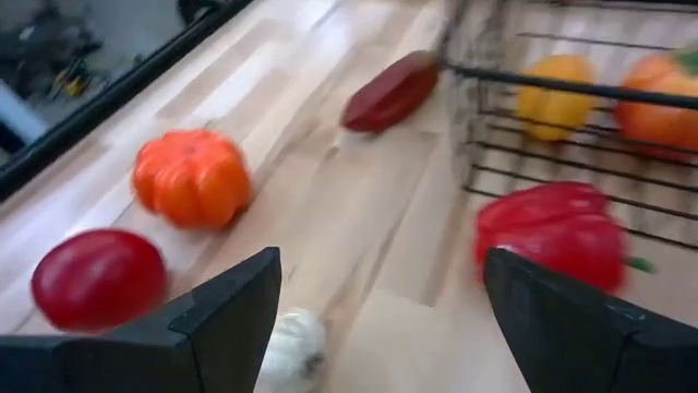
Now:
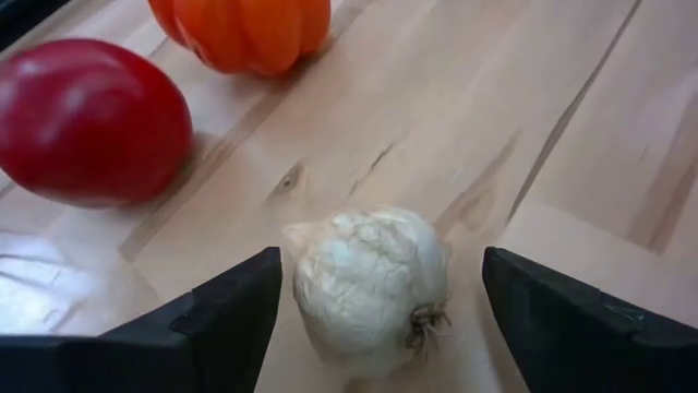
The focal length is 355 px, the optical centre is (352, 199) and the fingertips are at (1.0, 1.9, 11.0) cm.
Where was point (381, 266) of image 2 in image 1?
[288, 340]
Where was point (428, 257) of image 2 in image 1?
[312, 331]
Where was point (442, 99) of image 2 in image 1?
[325, 232]
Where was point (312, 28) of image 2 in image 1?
[242, 196]
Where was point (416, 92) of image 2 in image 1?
[309, 228]
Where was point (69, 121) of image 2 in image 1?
[93, 284]
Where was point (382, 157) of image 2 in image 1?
[292, 273]
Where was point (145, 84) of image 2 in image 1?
[137, 251]
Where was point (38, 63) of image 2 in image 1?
[73, 251]
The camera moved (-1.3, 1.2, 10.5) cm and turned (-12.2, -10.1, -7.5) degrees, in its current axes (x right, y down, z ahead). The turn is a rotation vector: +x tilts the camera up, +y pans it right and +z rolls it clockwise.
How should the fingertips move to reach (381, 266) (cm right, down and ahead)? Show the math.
In image 1: (288, 340)
Lens distortion: small
Corrected for the turn = (288, 340) rotated by (12.2, 10.1, 7.5) degrees = (341, 252)
Disparity in x = 341 - 381 = -40 px
Pixels from centre = 341 - 352 = -11 px
Depth = (focal length * move right - pixels from centre * move ahead) / disparity = (355 * (-1.3) - (-11) * 10.5) / (-40) = (-461.5 - (-115.5)) / (-40) = -346 / (-40) = 8.7 cm
Right of the camera = (x - centre x) * depth / focal length = (381 - 352) * 8.7 / 355 = 0.7 cm
Down from the camera = (y - centre y) * depth / focal length = (266 - 199) * 8.7 / 355 = 1.6 cm
From the fingertips = (right, down, depth) - fingertips = (0.7, 1.6, 8.7) - (1.0, 1.9, 11.0) = (-0.3, -0.3, -2.3) cm
Would the fingertips close on that exact spot? maybe
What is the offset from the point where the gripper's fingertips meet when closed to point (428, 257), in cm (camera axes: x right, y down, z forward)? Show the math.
In image 1: (312, 331)
Lens distortion: small
Corrected for the turn = (312, 331) rotated by (12.2, 10.1, 7.5) degrees = (364, 248)
Disparity in x = 364 - 428 = -64 px
Pixels from centre = 364 - 352 = 12 px
Depth = (focal length * move right - pixels from centre * move ahead) / disparity = (355 * (-1.3) - 12 * 10.5) / (-64) = (-461.5 - 126) / (-64) = -587.5 / (-64) = 9.2 cm
Right of the camera = (x - centre x) * depth / focal length = (428 - 352) * 9.2 / 355 = 2.0 cm
Down from the camera = (y - centre y) * depth / focal length = (257 - 199) * 9.2 / 355 = 1.5 cm
From the fingertips = (right, down, depth) - fingertips = (2.0, 1.5, 9.2) - (1.0, 1.9, 11.0) = (1.0, -0.4, -1.8) cm
Would the fingertips close on that exact spot? yes
